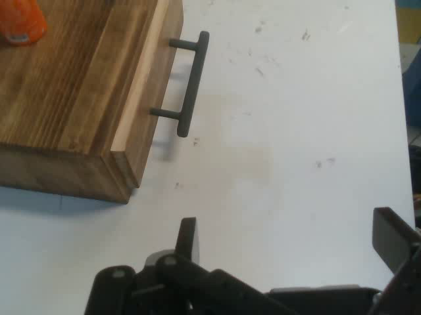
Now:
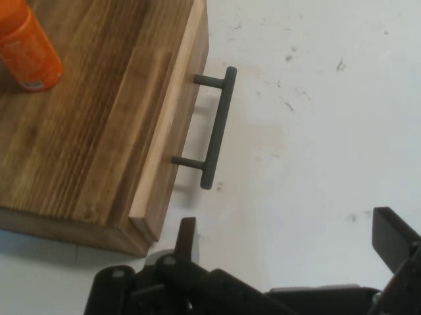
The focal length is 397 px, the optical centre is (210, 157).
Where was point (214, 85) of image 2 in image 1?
[189, 48]
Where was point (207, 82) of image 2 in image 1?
[182, 45]
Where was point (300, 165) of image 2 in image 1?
[270, 121]
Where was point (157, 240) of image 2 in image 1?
[138, 186]
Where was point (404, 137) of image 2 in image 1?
[363, 95]
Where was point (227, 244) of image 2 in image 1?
[203, 190]
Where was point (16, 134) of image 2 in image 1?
[3, 81]
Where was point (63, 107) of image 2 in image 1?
[47, 58]
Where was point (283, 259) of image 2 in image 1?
[255, 201]
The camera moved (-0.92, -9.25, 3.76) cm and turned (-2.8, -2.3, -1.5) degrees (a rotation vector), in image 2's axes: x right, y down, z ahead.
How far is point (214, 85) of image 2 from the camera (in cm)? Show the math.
Match in image 1: (189, 48)
Lens distortion: small
With the camera's turn undone = (189, 48) rotated by (2.8, 2.3, 1.5) degrees = (208, 27)
Disparity in y = 27 − 85 = -58 px
Pixels from centre = 27 − 157 = -130 px
Depth = (focal length × move down − pixels from centre × move ahead) / disparity = (397 × (-9.25) − (-130) × 3.76) / (-58) = (-3672.25 − (-488.8)) / (-58) = -3183.45 / (-58) = 54.9 cm
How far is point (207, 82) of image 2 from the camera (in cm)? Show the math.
Match in image 1: (182, 45)
Lens distortion: small
With the camera's turn undone = (182, 45) rotated by (2.8, 2.3, 1.5) degrees = (201, 23)
Disparity in y = 23 − 82 = -59 px
Pixels from centre = 23 − 157 = -134 px
Depth = (focal length × move down − pixels from centre × move ahead) / disparity = (397 × (-9.25) − (-134) × 3.76) / (-59) = (-3672.25 − (-503.84)) / (-59) = -3168.41 / (-59) = 53.7 cm
